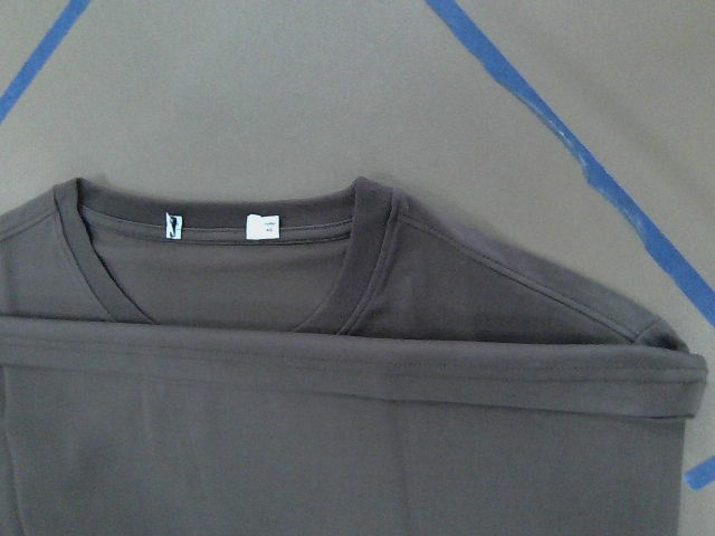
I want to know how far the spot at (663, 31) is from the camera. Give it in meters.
about 0.227 m
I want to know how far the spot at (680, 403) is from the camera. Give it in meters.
about 0.246 m
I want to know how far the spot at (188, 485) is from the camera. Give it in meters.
about 0.315 m
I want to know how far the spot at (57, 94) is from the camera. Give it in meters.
about 0.299 m
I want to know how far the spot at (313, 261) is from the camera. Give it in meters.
about 0.280 m
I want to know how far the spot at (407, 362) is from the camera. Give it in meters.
about 0.274 m
